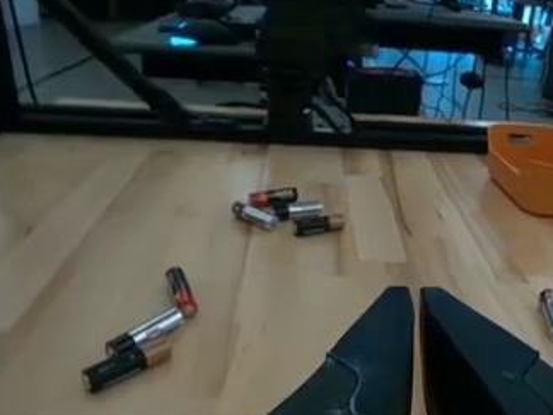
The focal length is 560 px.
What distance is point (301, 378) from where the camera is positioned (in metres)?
0.330

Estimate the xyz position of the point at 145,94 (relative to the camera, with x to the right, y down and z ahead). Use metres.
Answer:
(-0.162, -0.143, 0.735)

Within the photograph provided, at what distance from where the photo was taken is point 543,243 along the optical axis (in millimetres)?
491

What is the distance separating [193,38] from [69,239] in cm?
66.7

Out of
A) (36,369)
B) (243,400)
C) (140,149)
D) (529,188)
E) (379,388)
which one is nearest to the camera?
(379,388)

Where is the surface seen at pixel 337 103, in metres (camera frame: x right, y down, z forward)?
(0.087, -0.146, 0.779)

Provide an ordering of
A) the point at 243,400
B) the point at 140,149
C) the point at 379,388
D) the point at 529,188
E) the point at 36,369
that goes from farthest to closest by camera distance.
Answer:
the point at 140,149 > the point at 529,188 > the point at 36,369 > the point at 243,400 > the point at 379,388

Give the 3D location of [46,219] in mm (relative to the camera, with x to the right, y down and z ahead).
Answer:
(-200, 11, 523)

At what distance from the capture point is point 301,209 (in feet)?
1.736

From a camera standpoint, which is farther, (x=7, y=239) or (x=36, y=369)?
(x=7, y=239)

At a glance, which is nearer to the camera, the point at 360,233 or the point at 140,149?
the point at 360,233

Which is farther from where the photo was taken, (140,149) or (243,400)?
(140,149)

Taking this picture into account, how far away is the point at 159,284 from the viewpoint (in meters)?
0.425

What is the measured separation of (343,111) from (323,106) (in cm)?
3.1

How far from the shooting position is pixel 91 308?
1.304ft

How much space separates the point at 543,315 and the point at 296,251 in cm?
20.4

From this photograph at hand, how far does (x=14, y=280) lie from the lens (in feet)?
1.410

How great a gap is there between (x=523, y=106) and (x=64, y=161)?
426.1 cm

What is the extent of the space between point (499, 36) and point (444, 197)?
580 mm

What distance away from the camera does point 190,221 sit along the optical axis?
52.3 cm

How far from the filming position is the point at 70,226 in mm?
512

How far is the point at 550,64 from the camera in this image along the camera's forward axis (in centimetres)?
449.4

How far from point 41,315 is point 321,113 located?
0.475m
